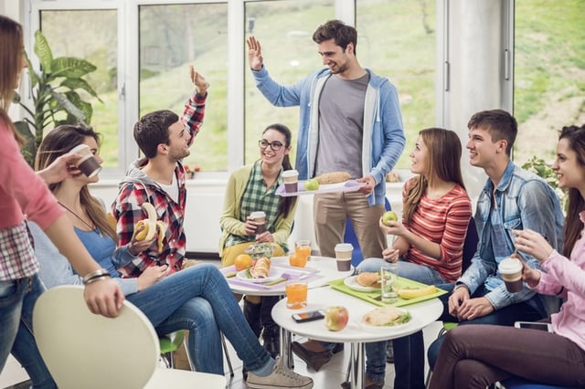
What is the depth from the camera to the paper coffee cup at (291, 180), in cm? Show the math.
Edge pixels: (290, 169), (290, 193)
Real span parallel to the image plane ~ 11.5 cm
Span in pixels = 193 - 169 = 24 px
Focal length ~ 620 px
Distance = focal length * real span / span in pixels = 620 * 11.5 / 24 = 297.1 cm
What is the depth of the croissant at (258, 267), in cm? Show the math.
Edge pixels: (261, 257), (261, 278)
Real span parallel to the image plane ~ 8.7 cm
Span in pixels = 278 - 257 = 21 px
Distance = focal length * real span / span in pixels = 620 * 8.7 / 21 = 256.9 cm
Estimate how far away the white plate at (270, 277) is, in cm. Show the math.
Edge pixels: (236, 276), (283, 272)
Real span parallel to the image plane ~ 19.3 cm
Span in pixels = sqrt((283 - 236)**2 + (276 - 272)**2) = 47 px
Distance = focal length * real span / span in pixels = 620 * 19.3 / 47 = 254.6 cm
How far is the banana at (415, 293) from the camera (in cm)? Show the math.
Edge pixels: (398, 294), (437, 290)
Real span parallel to the image plane ~ 13.8 cm
Span in pixels = sqrt((437 - 398)**2 + (294 - 290)**2) = 39 px
Distance = focal length * real span / span in pixels = 620 * 13.8 / 39 = 219.4 cm
